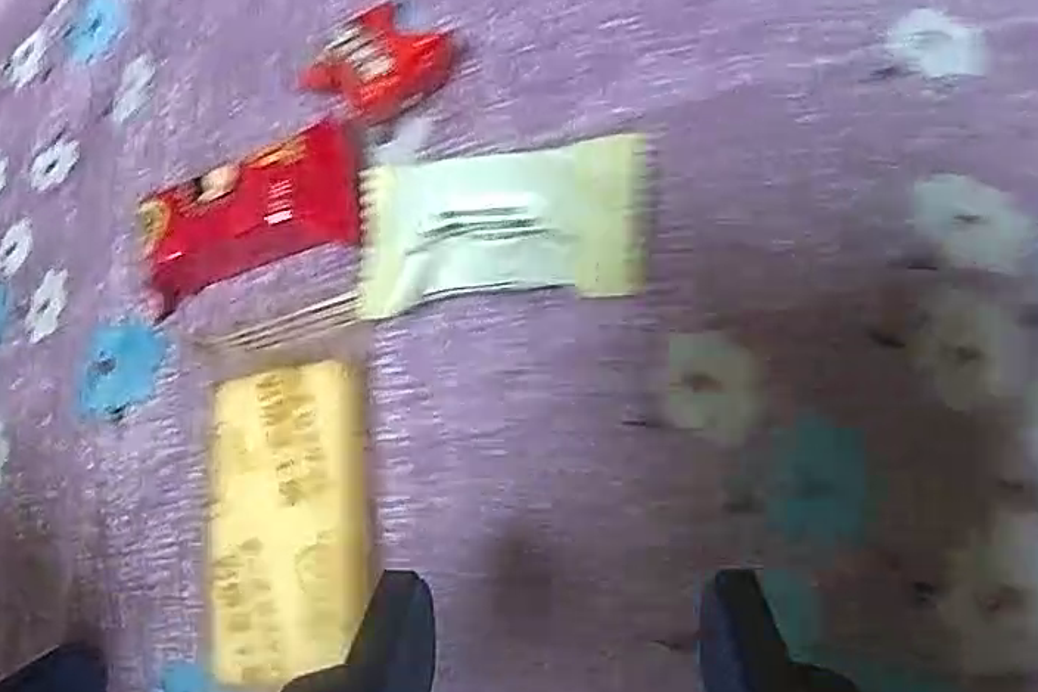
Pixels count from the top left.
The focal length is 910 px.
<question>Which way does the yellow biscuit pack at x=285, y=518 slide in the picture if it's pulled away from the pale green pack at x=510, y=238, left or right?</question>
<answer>left</answer>
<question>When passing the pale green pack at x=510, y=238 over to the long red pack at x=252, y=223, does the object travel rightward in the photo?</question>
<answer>no</answer>
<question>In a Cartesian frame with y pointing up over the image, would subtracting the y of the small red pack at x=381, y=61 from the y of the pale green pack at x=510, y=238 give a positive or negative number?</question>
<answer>negative</answer>
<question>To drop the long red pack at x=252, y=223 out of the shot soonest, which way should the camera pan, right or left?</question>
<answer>right</answer>
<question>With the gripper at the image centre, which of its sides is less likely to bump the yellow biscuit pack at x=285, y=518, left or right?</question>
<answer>right</answer>
